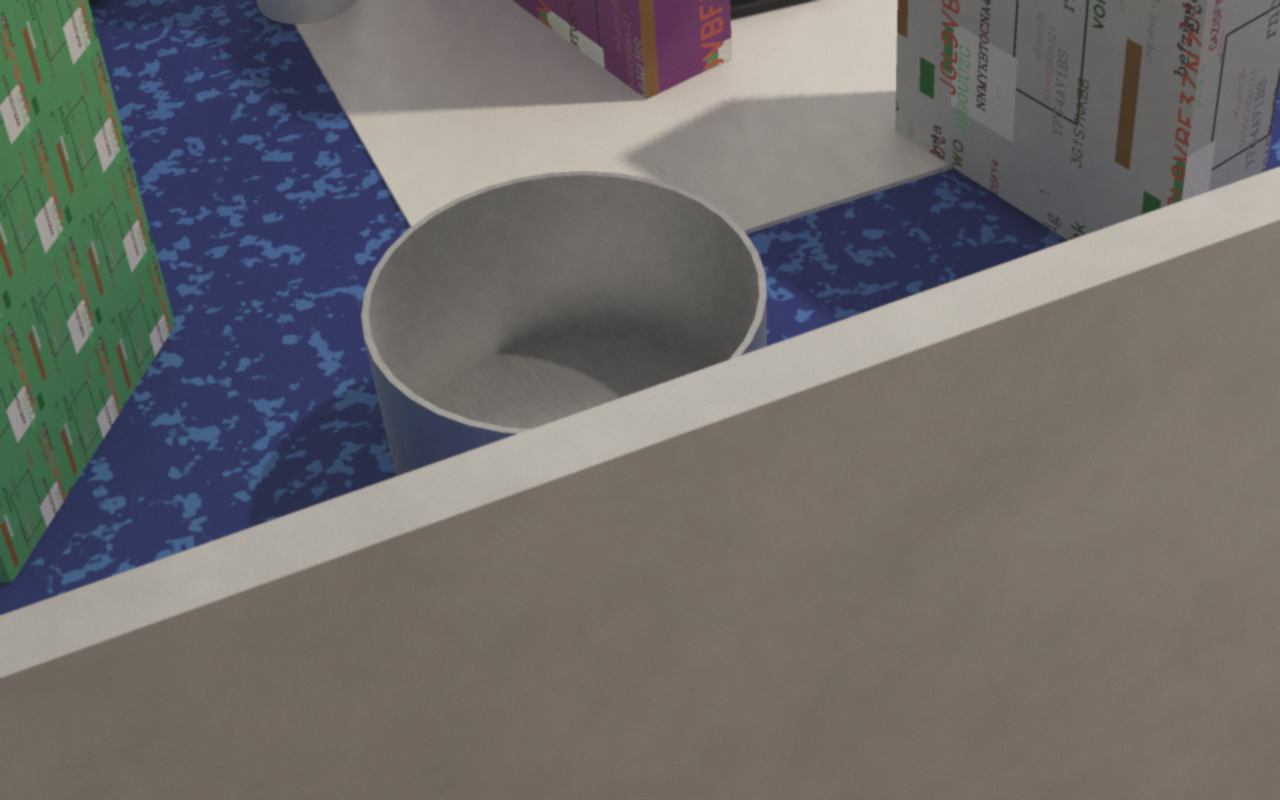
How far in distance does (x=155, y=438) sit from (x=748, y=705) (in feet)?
1.48

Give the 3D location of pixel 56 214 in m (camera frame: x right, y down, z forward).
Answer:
(-0.250, -0.079, 0.962)

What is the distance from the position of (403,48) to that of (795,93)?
223 millimetres

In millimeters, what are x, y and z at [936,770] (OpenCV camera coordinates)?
(96, 120, 730)

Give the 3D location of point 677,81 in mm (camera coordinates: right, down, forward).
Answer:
(20, -171, 1204)

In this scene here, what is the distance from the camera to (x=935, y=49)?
110.2cm

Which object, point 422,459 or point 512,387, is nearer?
point 422,459

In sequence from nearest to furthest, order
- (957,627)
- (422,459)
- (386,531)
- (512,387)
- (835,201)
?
(386,531), (957,627), (422,459), (512,387), (835,201)

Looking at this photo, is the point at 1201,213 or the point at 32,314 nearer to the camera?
the point at 1201,213

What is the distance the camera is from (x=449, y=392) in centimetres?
103.6

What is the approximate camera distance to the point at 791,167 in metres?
1.15

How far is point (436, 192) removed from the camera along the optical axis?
1.15 meters

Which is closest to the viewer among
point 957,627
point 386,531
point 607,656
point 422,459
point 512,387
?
point 386,531

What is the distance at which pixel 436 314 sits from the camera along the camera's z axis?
101.4 centimetres

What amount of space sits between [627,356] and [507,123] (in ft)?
0.66

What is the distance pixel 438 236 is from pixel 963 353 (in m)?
0.43

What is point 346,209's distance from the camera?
1.15 m

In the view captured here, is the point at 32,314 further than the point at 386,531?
Yes

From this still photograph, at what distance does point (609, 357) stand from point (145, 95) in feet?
1.15

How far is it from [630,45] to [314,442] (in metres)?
0.30

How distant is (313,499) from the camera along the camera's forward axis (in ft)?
3.27

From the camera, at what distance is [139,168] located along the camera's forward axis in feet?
3.89

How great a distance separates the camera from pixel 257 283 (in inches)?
43.67
